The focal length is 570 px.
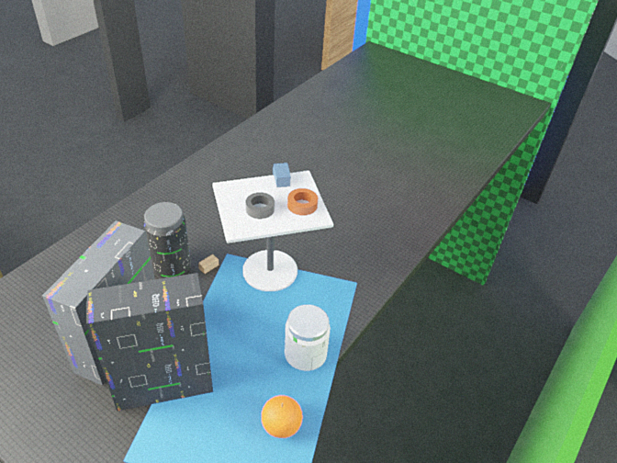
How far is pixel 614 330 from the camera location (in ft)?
3.027

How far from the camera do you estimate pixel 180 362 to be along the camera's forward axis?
0.861m

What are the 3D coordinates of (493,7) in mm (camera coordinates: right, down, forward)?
(521, -630, 1637)

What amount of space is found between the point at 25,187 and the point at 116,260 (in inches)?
75.00

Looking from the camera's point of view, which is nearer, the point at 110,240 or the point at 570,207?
the point at 110,240

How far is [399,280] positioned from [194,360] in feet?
1.523

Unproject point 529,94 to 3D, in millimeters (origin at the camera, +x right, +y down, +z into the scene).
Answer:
(649, -404, 1713)

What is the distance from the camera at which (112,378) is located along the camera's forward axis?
2.770ft

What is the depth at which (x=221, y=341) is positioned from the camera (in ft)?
3.329

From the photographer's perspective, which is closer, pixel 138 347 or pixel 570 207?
pixel 138 347

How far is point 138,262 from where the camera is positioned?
930mm

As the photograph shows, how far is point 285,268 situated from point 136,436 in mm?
420

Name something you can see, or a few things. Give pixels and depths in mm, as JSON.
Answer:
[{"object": "jar", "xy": [167, 240], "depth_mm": 1039}, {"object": "block", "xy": [208, 264], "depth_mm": 1127}, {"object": "box", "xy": [151, 340], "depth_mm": 808}]

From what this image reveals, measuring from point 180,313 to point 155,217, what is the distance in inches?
11.97

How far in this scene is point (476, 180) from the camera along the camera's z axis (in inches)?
55.13

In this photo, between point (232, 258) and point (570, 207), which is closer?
point (232, 258)

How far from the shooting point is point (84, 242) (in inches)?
46.29

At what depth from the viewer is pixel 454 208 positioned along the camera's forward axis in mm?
1320
